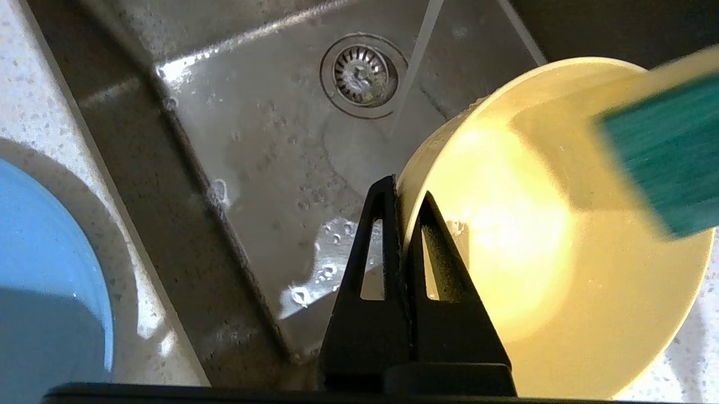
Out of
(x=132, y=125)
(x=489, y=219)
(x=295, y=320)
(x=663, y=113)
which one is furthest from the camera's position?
(x=295, y=320)

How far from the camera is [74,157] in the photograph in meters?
0.192

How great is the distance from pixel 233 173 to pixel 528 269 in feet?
1.107

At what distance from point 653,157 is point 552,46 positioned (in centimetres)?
41.1

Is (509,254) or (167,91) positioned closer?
(509,254)

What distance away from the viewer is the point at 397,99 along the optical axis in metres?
0.460

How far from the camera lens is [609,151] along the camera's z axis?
0.449 feet

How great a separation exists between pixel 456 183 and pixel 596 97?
0.060 metres

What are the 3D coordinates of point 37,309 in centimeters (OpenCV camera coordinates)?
(-16.1, 5.2, 17.8)

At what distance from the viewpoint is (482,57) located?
1.591ft

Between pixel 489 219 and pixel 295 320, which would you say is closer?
pixel 489 219

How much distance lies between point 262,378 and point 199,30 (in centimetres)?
36.1

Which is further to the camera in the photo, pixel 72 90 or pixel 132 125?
pixel 132 125

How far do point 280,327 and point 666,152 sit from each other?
363 millimetres

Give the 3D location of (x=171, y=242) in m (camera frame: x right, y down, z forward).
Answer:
(-0.130, 0.026, 0.246)

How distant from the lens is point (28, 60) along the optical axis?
0.196m

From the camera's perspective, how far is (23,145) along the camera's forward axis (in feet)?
0.617

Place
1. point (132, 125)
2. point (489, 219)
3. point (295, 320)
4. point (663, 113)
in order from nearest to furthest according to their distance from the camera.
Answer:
point (663, 113), point (489, 219), point (132, 125), point (295, 320)

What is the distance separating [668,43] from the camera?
0.363 metres

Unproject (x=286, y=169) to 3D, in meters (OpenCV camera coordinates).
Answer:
(-0.088, -0.041, 0.424)

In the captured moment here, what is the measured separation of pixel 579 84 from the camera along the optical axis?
12.8 cm

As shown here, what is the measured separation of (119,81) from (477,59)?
40.9 cm

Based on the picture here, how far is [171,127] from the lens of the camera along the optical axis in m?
0.401
